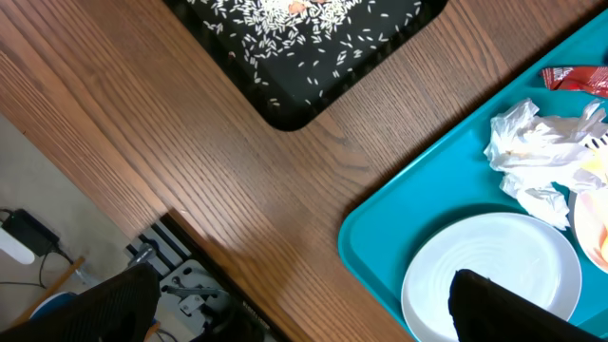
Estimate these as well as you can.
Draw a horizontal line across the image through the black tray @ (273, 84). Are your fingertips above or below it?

The fingertips appear below the black tray @ (273, 84) in the image.

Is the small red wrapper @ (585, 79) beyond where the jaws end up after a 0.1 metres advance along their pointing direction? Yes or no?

Yes

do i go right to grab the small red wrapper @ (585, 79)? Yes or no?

Yes

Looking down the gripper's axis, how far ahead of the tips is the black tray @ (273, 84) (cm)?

Approx. 23 centimetres.

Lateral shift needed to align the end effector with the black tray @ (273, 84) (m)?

Around 0.03 metres to the left.

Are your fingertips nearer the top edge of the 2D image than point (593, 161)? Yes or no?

No.

